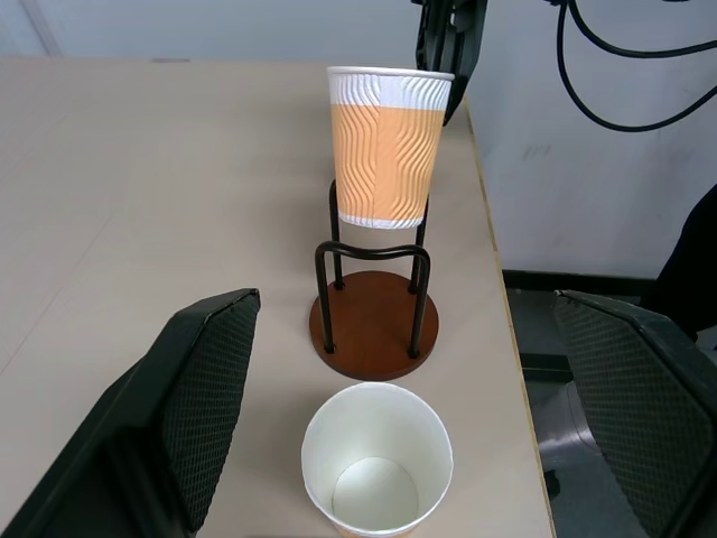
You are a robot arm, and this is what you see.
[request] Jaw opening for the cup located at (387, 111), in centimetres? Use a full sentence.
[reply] The true width of the cup located at (387, 111) is 6.1 centimetres.
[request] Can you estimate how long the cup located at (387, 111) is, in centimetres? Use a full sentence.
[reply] Based on the photo, the length of the cup located at (387, 111) is estimated at 9.2 centimetres.
